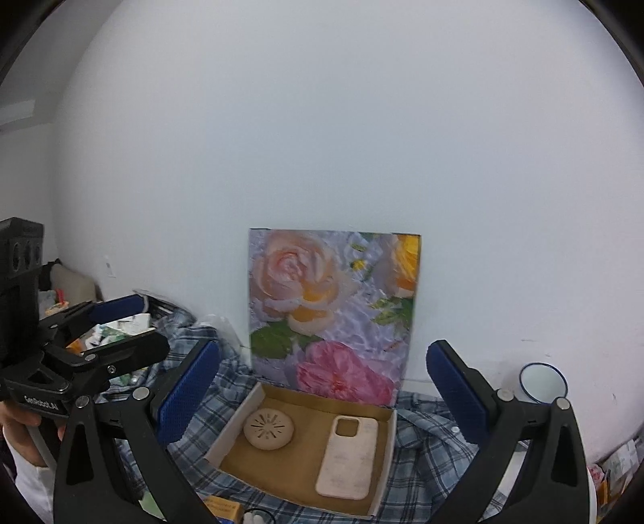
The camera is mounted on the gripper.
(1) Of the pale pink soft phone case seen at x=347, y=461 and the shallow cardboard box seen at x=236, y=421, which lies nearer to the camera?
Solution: The pale pink soft phone case
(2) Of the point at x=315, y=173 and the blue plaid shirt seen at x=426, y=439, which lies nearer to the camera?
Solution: The blue plaid shirt seen at x=426, y=439
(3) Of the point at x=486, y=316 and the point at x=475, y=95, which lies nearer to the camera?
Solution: The point at x=475, y=95
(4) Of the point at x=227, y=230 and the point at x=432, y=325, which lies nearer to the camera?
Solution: The point at x=432, y=325
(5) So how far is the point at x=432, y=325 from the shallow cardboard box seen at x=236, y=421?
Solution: About 365 mm
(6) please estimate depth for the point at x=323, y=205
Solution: About 391 mm
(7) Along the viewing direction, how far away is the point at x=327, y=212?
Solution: About 392 mm
